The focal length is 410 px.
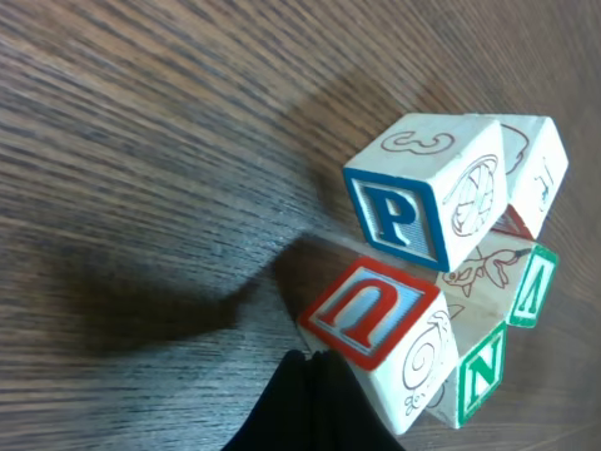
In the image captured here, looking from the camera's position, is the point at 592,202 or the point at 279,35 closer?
the point at 279,35

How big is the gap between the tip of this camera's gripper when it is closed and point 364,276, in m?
0.03

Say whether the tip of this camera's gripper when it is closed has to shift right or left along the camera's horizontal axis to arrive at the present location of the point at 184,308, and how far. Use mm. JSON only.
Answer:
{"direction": "left", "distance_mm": 28}

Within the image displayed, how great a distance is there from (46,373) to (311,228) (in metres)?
0.07

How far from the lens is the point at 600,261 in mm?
305

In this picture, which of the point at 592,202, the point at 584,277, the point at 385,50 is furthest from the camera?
the point at 584,277

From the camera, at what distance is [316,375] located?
8.1 cm

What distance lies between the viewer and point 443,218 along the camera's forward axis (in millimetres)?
93

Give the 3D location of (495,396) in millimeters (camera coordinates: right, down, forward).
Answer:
(112, 99, 228)

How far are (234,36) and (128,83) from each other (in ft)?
0.08

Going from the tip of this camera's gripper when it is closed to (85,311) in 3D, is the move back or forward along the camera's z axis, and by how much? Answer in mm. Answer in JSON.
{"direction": "back", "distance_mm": 17}

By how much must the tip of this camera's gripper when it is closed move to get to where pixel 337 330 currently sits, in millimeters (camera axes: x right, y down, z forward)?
(7, -7, 8)

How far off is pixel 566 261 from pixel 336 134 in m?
0.22

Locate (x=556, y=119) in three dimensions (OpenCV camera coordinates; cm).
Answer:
(12.5, -5.2, 19.3)

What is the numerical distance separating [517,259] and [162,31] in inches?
4.93

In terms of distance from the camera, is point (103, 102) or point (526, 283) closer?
point (103, 102)

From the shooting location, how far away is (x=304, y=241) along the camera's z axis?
0.11 meters

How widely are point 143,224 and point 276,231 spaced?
32 mm

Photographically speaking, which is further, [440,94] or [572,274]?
[572,274]

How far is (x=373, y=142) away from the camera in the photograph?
0.11 m

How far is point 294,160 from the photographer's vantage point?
0.10 meters

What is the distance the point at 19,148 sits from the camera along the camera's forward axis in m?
0.07

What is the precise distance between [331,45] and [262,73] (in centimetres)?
2.1

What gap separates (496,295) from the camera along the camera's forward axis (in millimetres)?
138

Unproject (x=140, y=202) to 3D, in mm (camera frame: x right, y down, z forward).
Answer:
(-31, -4, 80)

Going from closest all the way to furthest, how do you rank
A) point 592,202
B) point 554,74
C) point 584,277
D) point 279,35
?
point 279,35 → point 554,74 → point 592,202 → point 584,277

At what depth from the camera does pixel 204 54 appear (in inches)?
3.17
